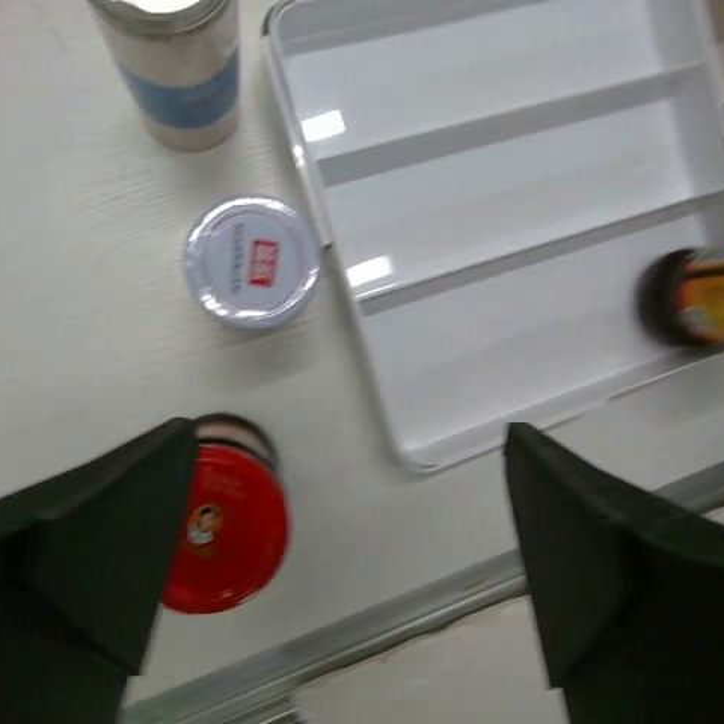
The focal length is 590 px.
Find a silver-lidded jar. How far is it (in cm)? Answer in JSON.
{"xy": [252, 264], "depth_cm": 26.5}
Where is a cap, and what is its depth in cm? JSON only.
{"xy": [222, 513], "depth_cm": 22.3}
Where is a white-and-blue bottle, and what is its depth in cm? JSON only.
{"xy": [175, 68], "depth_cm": 24.3}
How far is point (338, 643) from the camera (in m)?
0.378
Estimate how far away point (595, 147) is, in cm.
39.2
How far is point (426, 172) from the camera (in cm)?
37.0
